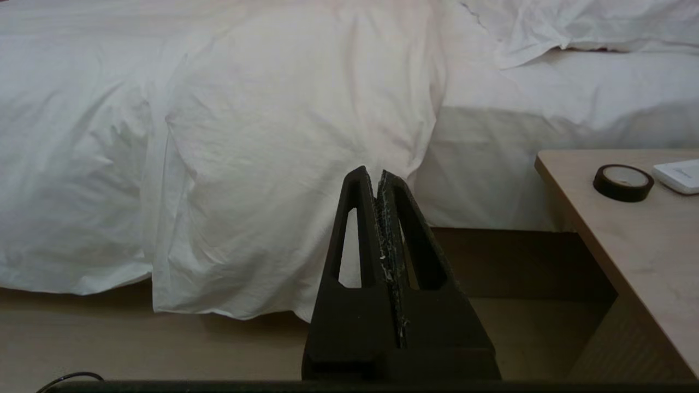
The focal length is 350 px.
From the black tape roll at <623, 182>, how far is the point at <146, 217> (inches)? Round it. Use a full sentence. The real-world distance between the black tape roll at <623, 182> and the point at <146, 217> is approximately 27 inches.
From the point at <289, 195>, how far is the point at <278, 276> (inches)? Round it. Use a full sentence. The real-world distance between the point at <289, 195> and the point at <278, 276> is approximately 6 inches.
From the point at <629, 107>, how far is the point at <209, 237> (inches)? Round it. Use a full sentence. The real-world distance between the point at <629, 107> and the point at <209, 237> is approximately 25 inches.
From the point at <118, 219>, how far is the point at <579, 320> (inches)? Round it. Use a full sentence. The real-world distance between the point at <118, 219> and the point at <579, 320> is approximately 40 inches.
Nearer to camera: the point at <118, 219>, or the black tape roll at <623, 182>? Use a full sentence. Weighing the point at <118, 219> against the black tape roll at <623, 182> for camera distance, the nearer is the black tape roll at <623, 182>.
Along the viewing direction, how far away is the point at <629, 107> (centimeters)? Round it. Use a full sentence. The camera sees the point at <629, 107> at a depth of 50 centimeters.
